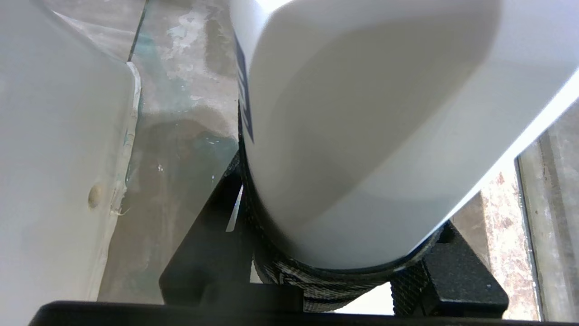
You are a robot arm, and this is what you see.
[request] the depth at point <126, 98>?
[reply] Estimated at 25.7 centimeters.
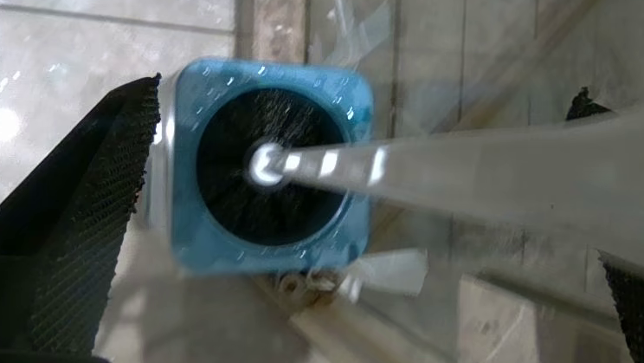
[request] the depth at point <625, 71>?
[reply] Estimated at 56.5 centimeters.
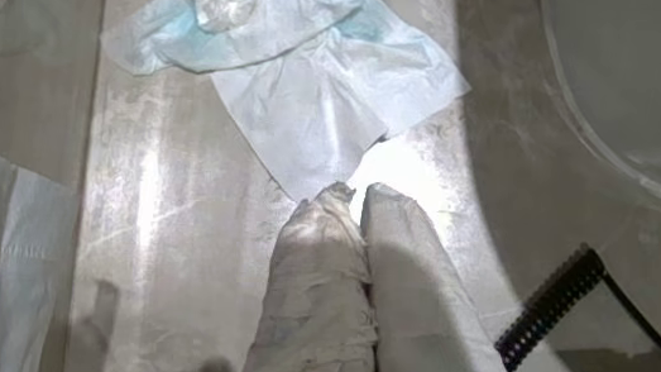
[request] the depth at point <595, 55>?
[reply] Estimated at 63.5 centimeters.
